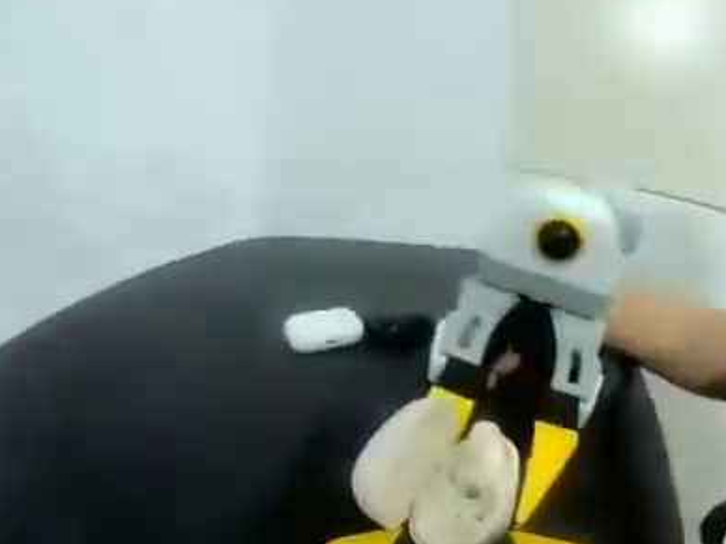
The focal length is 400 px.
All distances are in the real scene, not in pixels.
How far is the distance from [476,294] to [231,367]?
179 mm

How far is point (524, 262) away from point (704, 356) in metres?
0.201

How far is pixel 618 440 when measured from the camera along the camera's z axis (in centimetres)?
16.5

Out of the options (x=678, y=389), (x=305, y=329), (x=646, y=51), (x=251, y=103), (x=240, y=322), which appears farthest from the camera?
(x=251, y=103)

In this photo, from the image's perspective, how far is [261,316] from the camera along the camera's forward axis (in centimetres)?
36.6

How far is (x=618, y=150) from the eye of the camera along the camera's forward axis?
0.515 meters

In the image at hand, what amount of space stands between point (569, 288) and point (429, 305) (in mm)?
196

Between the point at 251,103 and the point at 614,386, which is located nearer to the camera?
the point at 614,386

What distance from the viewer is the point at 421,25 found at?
600 millimetres

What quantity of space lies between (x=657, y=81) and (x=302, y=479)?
2.280ft

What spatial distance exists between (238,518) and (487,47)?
688 millimetres

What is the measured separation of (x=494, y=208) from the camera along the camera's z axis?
63.2 cm

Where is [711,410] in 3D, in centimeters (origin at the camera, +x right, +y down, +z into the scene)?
(63.3, 23.1, 48.2)

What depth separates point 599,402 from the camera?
20.1 centimetres

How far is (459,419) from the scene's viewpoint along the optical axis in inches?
5.90

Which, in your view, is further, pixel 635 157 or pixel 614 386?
pixel 635 157

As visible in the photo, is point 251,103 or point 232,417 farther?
point 251,103

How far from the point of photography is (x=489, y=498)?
106mm

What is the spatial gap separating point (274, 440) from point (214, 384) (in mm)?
81

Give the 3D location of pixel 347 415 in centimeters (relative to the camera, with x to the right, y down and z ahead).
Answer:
(-1.1, 7.8, 20.9)

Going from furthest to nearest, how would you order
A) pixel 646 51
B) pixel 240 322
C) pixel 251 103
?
pixel 251 103 → pixel 646 51 → pixel 240 322

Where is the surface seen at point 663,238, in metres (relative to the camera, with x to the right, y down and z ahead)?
(0.476, -0.078, 0.510)

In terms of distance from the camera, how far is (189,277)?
540 millimetres
